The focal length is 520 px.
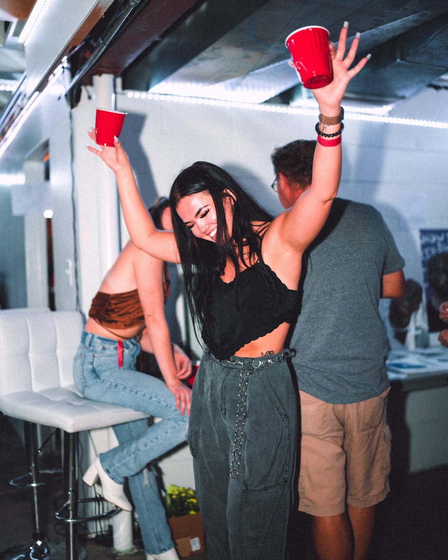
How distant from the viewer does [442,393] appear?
3172 mm

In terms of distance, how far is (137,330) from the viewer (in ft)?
7.06

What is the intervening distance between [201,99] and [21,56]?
4.40 feet

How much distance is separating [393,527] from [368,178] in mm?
2070

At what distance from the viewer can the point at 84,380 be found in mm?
2047

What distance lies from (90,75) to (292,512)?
2.15 metres

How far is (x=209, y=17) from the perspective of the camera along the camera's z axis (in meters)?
2.08

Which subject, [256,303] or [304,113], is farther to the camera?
[304,113]

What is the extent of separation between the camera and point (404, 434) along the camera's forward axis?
3076 mm

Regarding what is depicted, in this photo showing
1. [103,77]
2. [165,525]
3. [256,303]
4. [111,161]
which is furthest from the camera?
[103,77]

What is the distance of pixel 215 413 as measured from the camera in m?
1.41

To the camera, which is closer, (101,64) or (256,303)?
(256,303)

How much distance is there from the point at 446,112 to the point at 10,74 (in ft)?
10.2

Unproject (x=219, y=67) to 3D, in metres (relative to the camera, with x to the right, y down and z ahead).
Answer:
(-0.02, -1.05, 2.56)

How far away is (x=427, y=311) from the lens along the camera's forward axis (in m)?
3.49

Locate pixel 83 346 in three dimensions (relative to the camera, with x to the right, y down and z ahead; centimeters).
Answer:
(-57, 27, 209)

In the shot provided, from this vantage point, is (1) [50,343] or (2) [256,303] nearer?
(2) [256,303]

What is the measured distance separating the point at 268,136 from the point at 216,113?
13.9 inches

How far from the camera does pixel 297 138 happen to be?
10.5ft

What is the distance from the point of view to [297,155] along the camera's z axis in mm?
1848

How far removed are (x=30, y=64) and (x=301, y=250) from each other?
1.95 meters

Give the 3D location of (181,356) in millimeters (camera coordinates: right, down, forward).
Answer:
(-193, 349, 2344)

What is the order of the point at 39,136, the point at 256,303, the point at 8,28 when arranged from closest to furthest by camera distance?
the point at 256,303 → the point at 8,28 → the point at 39,136
